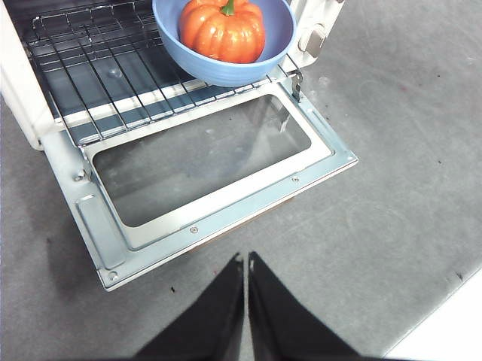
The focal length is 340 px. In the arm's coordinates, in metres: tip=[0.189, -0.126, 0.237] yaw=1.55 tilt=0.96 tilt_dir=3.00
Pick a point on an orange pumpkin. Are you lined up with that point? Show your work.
Orange pumpkin: pixel (227, 33)
Where the gripper would land if it went straight down: (207, 351)
Offset right in the picture: about -0.007 m, ignoring height (the point only appears right of the landing spot because of the viewpoint)
Offset up in the picture: about 0.233 m
Picture right, in the arm's axes = (cos(yaw), sin(yaw)) = (cos(1.55), sin(1.55)) = (0.021, 1.000)
Picture up, in the arm's axes = (-sin(yaw), cos(yaw)) = (-1.000, 0.021)
Move = offset right * picture right + offset up * picture up = -0.007 * (0.021, 1.000) + 0.233 * (-1.000, 0.021) = (-0.233, -0.002) m
New position = tip + move = (0.189, -0.126) + (-0.233, -0.002) = (-0.044, -0.128) m
Length of the move = sqrt((-0.233)^2 + (-0.002)^2) = 0.233 m
Lined up (within 0.02 m)? 0.233 >= 0.02, so no
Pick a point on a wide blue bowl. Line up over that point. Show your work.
Wide blue bowl: pixel (279, 19)
Where the gripper would land if it went straight down: (207, 351)
Offset right in the picture: about 0.045 m
Offset up in the picture: about 0.282 m
Picture right, in the arm's axes = (cos(yaw), sin(yaw)) = (cos(1.55), sin(1.55)) = (0.021, 1.000)
Picture up, in the arm's axes = (-sin(yaw), cos(yaw)) = (-1.000, 0.021)
Move = offset right * picture right + offset up * picture up = 0.045 * (0.021, 1.000) + 0.282 * (-1.000, 0.021) = (-0.281, 0.051) m
New position = tip + move = (0.189, -0.126) + (-0.281, 0.051) = (-0.092, -0.075) m
Length of the move = sqrt((-0.281)^2 + 0.051^2) = 0.286 m
Lined up already (within 0.02 m)? 0.286 >= 0.02, so no
